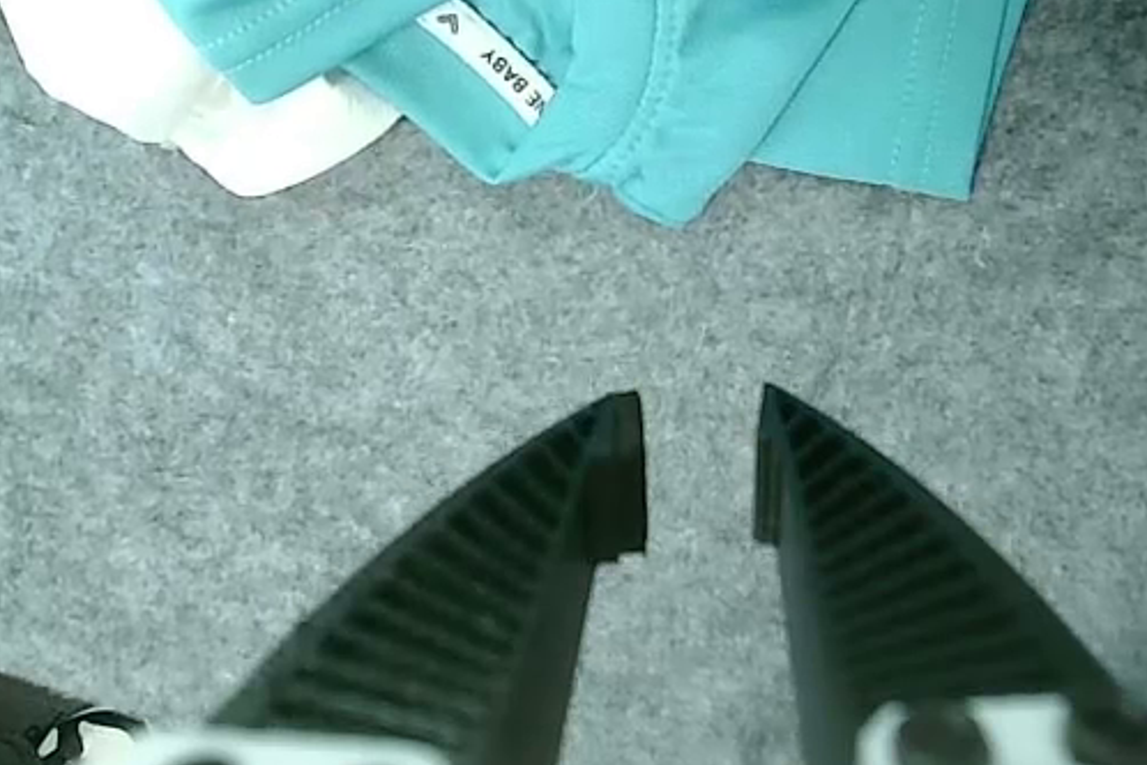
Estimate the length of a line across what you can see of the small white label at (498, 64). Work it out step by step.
Physical span ≈ 3.1 cm
Edge pixels: (438, 8), (544, 106)
Span in the image = √((544 − 438)² + (106 − 8)²) = 144 px
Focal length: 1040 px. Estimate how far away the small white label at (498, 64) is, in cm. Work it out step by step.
Depth = focal length × physical span / span in the image = 1040 × 3.1 / 144 = 22.4 cm
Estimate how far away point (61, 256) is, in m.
0.268
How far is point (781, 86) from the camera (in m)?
0.224
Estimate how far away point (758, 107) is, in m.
0.225
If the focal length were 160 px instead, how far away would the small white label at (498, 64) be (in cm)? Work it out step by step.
Depth = focal length × physical span / span in the image = 160 × 3.1 / 144 = 3.4 cm
